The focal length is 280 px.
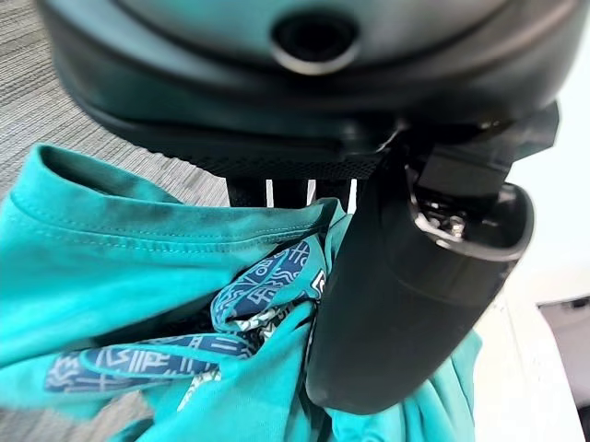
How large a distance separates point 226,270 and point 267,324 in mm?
23

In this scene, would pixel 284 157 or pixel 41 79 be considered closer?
pixel 284 157

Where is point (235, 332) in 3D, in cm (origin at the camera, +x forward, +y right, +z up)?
(8.8, -2.3, -3.2)

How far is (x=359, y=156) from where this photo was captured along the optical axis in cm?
6.9

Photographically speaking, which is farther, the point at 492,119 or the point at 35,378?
the point at 35,378

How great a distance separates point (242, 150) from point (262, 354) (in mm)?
60

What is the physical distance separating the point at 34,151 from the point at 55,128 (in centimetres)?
66.5

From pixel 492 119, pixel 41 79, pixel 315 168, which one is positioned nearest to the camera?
pixel 492 119

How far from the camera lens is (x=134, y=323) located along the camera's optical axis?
90 millimetres

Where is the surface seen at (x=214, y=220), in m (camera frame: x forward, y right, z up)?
(0.089, -0.030, 0.004)

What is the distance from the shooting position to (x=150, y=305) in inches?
3.44

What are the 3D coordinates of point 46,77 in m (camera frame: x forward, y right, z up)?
(0.568, -0.536, 0.316)

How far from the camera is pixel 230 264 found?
0.094m

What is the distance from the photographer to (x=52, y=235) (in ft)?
0.251

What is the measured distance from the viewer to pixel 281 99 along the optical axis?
0.048m

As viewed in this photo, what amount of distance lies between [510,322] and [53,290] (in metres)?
0.371

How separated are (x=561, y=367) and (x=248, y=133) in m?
0.342

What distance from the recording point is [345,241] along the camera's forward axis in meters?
0.068

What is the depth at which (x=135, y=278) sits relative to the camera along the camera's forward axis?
8.8 cm

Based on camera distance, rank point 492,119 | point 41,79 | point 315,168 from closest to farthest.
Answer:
point 492,119 → point 315,168 → point 41,79

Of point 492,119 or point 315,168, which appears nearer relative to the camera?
point 492,119

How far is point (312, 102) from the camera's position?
0.048 meters

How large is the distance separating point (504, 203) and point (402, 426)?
0.075 metres
